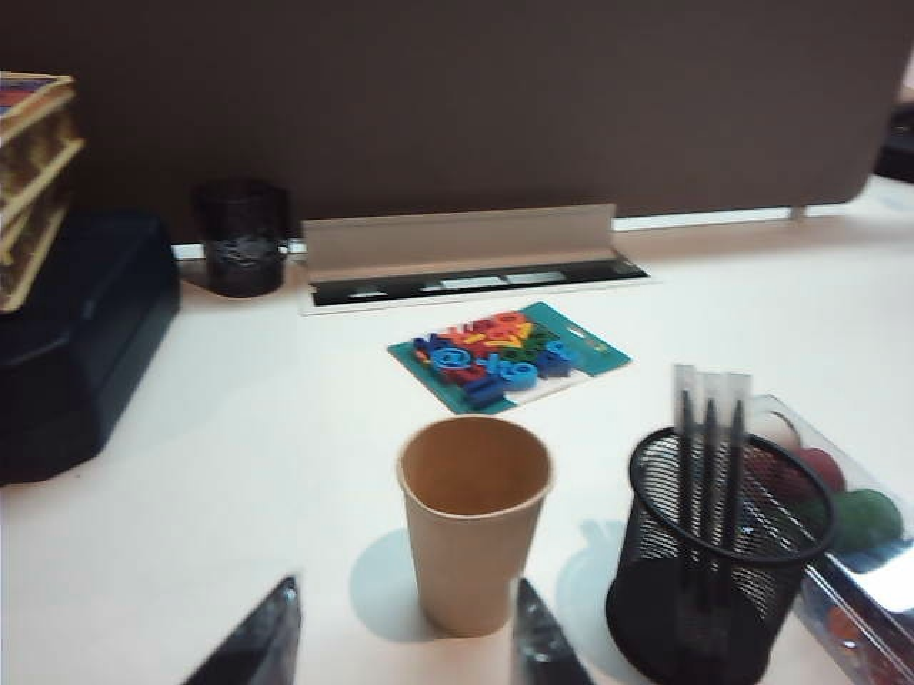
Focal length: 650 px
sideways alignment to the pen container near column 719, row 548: 109 millimetres to the right
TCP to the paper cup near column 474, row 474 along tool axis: 208 millimetres
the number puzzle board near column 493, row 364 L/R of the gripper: right
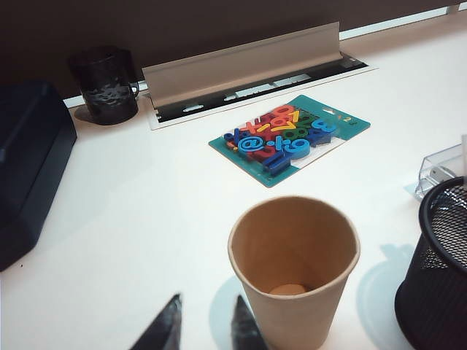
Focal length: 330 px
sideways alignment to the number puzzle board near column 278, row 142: 54 millimetres to the right
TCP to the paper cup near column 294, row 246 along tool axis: 122 millimetres
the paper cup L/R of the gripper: right
